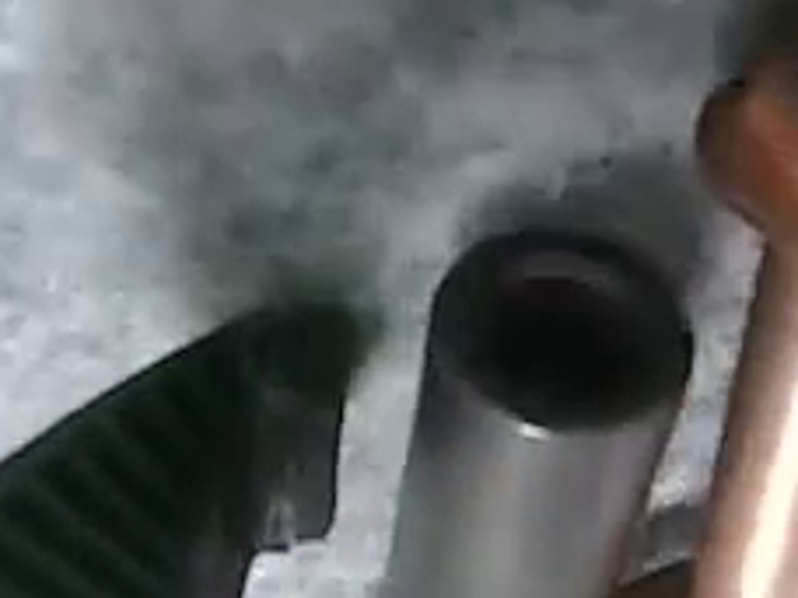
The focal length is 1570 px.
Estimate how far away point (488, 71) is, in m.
0.102
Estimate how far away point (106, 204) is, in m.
0.107
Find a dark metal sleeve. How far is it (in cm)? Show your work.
Position in the image: (558, 361)
Endpoints: (411, 448), (649, 489)
Span in the image = sqrt((649 - 411)^2 + (489 - 448)^2) = 242 px
Physical span ≈ 1.6 cm
Distance = focal length * physical span / span in the image = 1570 * 1.6 / 242 = 10.4 cm
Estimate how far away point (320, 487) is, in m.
0.117
